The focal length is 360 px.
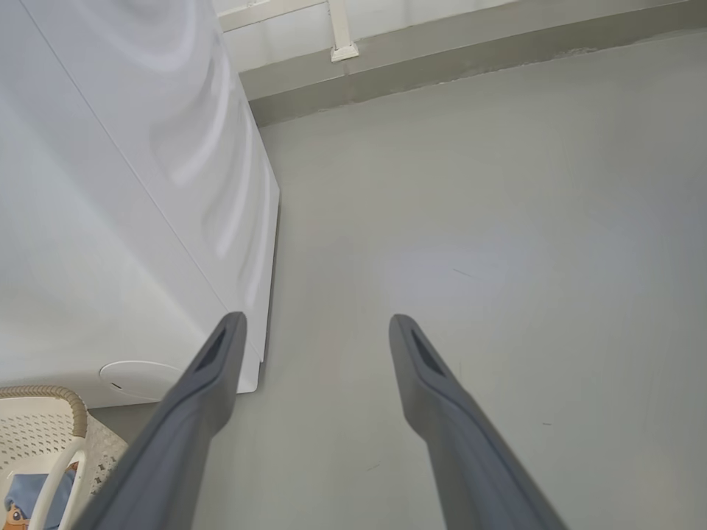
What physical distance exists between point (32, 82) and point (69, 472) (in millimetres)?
310

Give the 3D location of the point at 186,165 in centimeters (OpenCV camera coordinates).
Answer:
(-15.0, -9.0, 31.2)

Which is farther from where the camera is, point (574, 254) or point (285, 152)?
point (285, 152)

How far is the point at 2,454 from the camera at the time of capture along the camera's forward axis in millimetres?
381

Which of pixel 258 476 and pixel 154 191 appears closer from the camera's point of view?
pixel 154 191

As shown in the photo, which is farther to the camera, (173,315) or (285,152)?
(285,152)

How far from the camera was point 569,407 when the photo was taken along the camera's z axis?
35.8 cm

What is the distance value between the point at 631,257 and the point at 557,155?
21.9 centimetres

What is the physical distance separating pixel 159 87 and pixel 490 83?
0.72 metres

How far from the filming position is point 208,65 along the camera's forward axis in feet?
1.31

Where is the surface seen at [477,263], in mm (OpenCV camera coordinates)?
(157, -2, 490)

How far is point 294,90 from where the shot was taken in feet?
2.67

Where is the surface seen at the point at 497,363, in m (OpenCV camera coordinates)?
(0.148, 0.102, 0.398)

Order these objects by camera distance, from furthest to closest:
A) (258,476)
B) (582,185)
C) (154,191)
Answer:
(582,185), (258,476), (154,191)

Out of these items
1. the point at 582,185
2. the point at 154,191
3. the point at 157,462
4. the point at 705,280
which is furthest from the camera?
the point at 582,185

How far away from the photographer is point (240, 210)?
0.43 metres

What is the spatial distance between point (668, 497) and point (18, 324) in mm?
552

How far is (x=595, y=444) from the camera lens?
1.096ft

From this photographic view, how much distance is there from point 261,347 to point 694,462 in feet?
1.35

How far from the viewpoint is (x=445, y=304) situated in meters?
0.46

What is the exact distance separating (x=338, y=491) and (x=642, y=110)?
29.01 inches

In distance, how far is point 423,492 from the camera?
32.8 centimetres

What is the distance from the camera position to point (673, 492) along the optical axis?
0.30m
